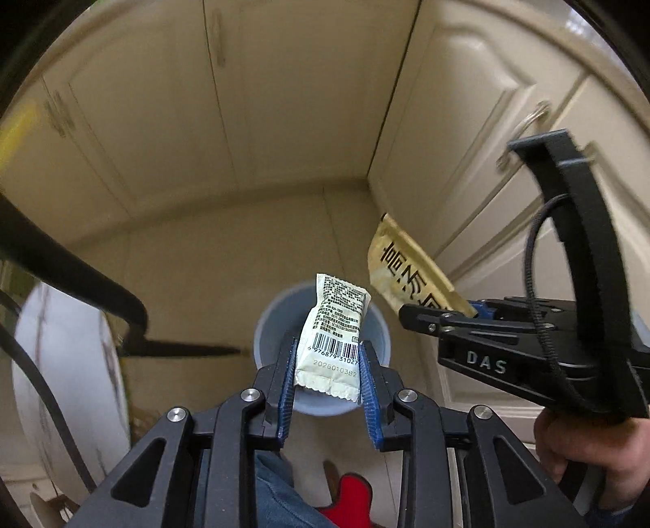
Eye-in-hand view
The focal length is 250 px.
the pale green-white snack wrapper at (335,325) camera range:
129 millimeters
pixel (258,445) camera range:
66 millimeters
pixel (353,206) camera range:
980 millimeters
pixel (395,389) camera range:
87 millimeters
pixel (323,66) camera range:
491 millimeters
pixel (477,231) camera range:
471 millimeters
